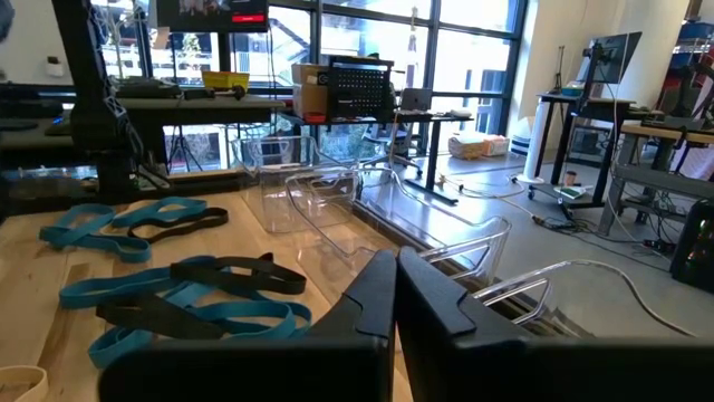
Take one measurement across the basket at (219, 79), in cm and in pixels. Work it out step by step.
Physical size ≈ 15.3 cm
Edges: (203, 79), (247, 81)
Size in the image = √((247 - 203)² + (81 - 79)²) = 44 px
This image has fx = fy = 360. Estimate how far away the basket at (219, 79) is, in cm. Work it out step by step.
Distance from the camera = focal length · physical size / size in the image = 360 · 15.3 / 44 = 125.2 cm
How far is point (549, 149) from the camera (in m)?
4.188
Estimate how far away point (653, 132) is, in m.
2.466
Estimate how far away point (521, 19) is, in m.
5.056
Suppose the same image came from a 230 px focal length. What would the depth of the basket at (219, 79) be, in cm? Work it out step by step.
Distance from the camera = focal length · physical size / size in the image = 230 · 15.3 / 44 = 80.0 cm
